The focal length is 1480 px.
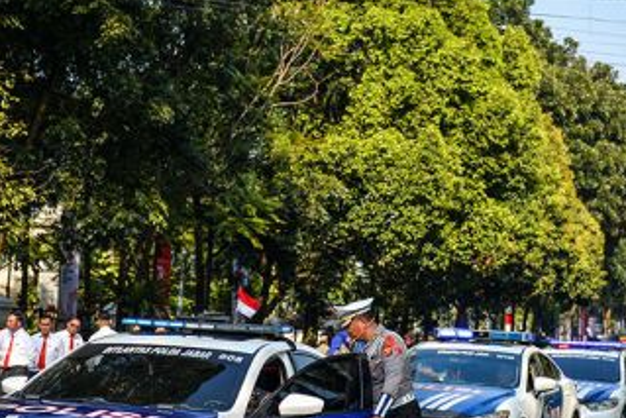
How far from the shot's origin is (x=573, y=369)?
22.6 meters

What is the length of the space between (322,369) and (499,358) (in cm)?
663

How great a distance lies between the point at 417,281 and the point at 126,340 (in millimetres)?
34237

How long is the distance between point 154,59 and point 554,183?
91.2 ft

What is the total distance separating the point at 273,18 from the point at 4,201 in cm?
976

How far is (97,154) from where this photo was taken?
27.5 metres

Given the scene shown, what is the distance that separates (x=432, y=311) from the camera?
47.5m

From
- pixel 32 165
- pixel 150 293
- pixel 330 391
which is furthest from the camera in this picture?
pixel 150 293

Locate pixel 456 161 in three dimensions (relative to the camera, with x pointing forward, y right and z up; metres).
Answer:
(43.57, 4.23, 1.39)

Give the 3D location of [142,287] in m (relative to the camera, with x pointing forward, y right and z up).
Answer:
(37.72, -4.32, -1.99)

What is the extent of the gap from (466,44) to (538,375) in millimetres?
28851

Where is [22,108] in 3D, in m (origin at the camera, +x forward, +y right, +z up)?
(27.40, -5.30, 1.83)

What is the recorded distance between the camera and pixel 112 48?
86.2 ft

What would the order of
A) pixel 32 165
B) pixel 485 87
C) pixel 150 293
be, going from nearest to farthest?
pixel 32 165, pixel 150 293, pixel 485 87

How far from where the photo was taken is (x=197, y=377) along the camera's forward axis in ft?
32.7

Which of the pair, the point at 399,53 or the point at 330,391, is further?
the point at 399,53

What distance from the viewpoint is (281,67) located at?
35.9 m

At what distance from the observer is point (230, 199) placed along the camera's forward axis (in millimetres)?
30441

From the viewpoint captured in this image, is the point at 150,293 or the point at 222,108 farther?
the point at 150,293

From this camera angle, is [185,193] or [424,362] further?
[185,193]

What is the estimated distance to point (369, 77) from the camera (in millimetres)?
42779

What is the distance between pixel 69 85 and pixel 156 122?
1842 mm

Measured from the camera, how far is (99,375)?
10.1 meters
